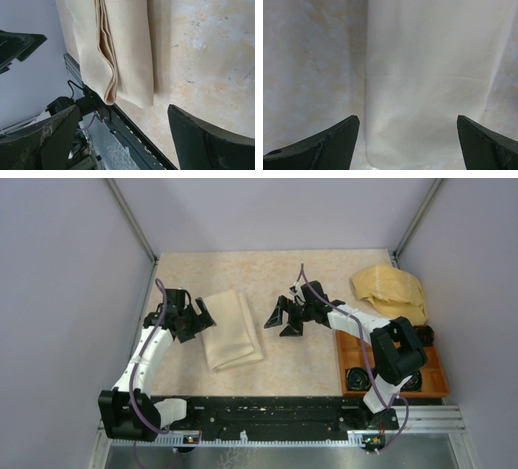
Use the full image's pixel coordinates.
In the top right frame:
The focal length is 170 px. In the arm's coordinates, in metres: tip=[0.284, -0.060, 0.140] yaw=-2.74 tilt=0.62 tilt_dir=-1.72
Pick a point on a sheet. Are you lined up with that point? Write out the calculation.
Sheet: pixel (431, 80)
Where the gripper would land if lowered vertically: (377, 81)
Error right in the image ≈ 0.086 m
Error up in the image ≈ -0.004 m
Image right, in the arm's axes = (cos(yaw), sin(yaw)) = (cos(-2.74), sin(-2.74)) = (-0.920, -0.391)
Image up, in the arm's axes = (-sin(yaw), cos(yaw)) = (0.391, -0.920)
Move = error right × image right + error up × image up = 0.086 × (-0.920, -0.391) + (-0.004) × (0.391, -0.920) = (-0.081, -0.030) m
Target = tip + move = (0.284, -0.060) + (-0.081, -0.030) = (0.203, -0.090) m
Length of the move = √((-0.081)² + (-0.030)²) = 0.086 m
Lined up (within 0.02 m)? 0.086 ≥ 0.02, so no
